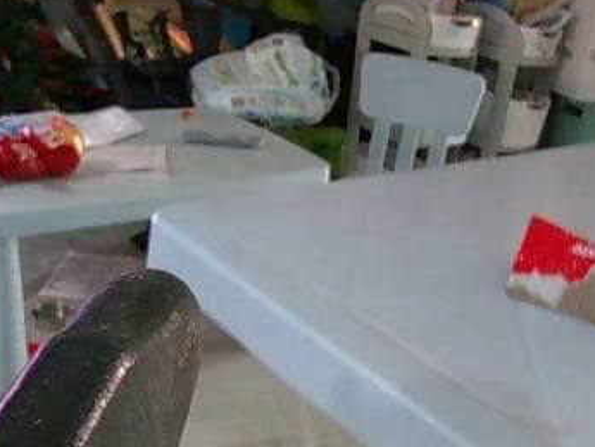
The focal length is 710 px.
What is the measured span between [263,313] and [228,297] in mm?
36

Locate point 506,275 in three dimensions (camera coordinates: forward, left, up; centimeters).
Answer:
(47.9, -14.7, -3.6)

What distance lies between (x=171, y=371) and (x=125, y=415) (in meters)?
0.017

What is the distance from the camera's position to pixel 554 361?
1.241 feet

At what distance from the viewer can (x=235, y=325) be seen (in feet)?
1.441

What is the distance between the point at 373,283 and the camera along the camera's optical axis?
17.62 inches

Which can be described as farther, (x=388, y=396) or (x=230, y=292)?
(x=230, y=292)

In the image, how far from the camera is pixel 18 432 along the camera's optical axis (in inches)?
2.60

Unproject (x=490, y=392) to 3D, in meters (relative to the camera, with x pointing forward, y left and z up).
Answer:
(0.346, -0.098, -0.086)

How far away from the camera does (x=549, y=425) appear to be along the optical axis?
32.4 centimetres

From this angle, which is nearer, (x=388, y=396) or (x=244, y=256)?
(x=388, y=396)

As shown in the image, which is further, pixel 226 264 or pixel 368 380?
pixel 226 264

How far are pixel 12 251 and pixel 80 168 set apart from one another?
24.1 cm

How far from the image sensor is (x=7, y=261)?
1.175 meters

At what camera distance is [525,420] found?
1.073 ft

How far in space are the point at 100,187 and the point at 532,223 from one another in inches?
38.00

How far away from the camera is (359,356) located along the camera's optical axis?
367mm

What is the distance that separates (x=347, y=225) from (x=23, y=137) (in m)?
0.895

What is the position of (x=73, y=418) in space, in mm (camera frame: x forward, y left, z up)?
(67, 21, -18)

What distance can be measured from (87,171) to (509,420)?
1144mm

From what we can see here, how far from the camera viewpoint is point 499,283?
0.466 metres
